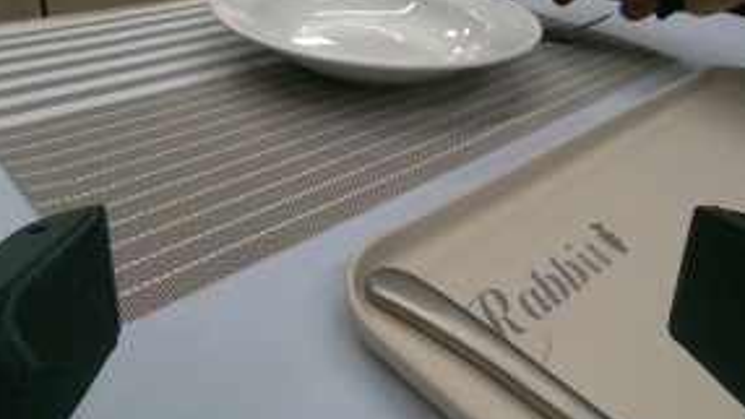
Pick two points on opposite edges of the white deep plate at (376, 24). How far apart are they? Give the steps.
Actual span ≈ 19.6 cm
Edge pixels: (213, 12), (540, 35)
Apparent span = √((540 - 213)² + (35 - 12)²) = 328 px
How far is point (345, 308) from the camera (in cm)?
19.5
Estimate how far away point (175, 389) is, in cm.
16.4
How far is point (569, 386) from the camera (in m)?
0.17
